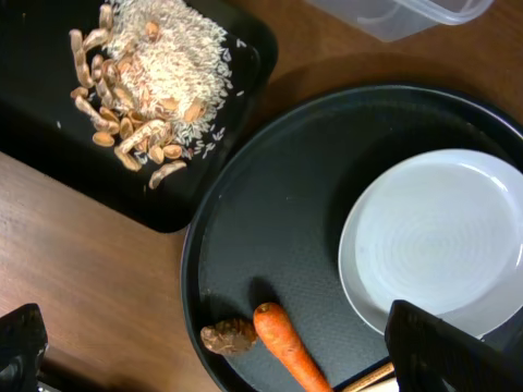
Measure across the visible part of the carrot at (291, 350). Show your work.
Actual size: about 2.7 cm
Endpoints: (277, 358), (302, 344)
Apparent size = sqrt((302 - 277)^2 + (358 - 344)^2) = 29 px
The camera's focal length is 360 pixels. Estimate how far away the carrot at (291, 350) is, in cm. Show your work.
Depth = focal length * actual size / apparent size = 360 * 2.7 / 29 = 33.5 cm
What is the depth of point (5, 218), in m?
0.337
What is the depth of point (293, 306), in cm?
35.0
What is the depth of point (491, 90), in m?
0.315
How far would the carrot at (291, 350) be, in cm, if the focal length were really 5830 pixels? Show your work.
Depth = focal length * actual size / apparent size = 5830 * 2.7 / 29 = 542.8 cm
